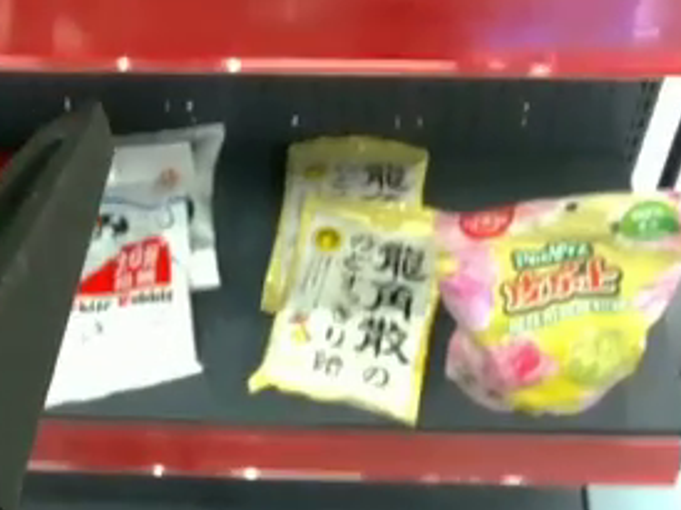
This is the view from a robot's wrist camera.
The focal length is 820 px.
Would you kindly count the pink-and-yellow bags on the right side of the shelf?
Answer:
Just one
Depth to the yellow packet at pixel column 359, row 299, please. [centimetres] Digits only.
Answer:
68.3
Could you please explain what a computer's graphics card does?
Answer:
It processes and renders images and video for display on a screen.
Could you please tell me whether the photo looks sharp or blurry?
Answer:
Somewhat blurry
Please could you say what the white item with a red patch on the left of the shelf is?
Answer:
A White Rabbit candy packet
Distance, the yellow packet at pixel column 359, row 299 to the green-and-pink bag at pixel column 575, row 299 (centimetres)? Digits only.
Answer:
18.9
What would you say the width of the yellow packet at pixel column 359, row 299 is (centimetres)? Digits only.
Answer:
12.0
